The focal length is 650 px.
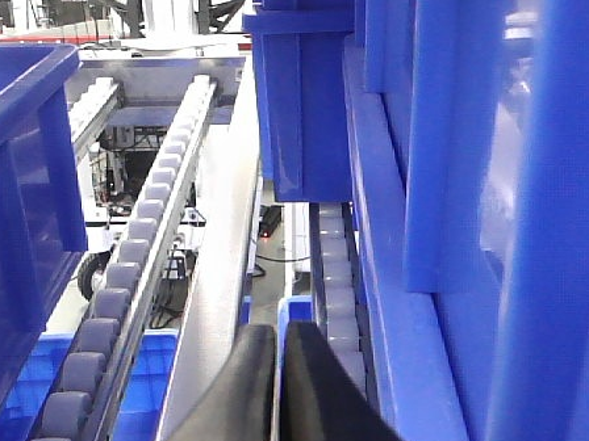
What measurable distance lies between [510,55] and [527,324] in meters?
0.085

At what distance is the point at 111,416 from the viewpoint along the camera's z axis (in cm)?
39.1

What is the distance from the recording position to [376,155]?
32.3cm

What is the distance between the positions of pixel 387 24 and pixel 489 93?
181mm

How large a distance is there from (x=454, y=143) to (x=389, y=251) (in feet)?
0.217

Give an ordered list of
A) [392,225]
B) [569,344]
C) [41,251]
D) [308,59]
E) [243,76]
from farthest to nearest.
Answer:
[243,76], [308,59], [41,251], [392,225], [569,344]

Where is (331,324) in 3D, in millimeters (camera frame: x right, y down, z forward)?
(27, 76, 473)

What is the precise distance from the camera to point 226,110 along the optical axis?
97.7 cm

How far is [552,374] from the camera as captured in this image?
0.427 feet

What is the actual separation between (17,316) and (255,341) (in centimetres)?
34.9

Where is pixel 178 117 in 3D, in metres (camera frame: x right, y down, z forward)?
(-0.145, -0.128, 0.800)

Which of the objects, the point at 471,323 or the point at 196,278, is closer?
the point at 471,323

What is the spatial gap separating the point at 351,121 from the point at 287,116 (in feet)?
0.619

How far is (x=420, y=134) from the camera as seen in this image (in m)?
0.199

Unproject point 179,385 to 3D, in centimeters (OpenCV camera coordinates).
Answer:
(-7.4, 10.6, 41.7)

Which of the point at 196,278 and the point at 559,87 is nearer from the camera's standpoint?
the point at 559,87

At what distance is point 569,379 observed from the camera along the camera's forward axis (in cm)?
13.1

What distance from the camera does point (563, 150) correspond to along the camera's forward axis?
110 mm

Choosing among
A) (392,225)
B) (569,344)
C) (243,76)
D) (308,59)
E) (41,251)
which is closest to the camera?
(569,344)

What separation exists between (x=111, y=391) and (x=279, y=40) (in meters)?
0.303

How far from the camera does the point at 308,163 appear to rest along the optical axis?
1.878 ft

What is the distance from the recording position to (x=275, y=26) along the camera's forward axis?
20.45 inches
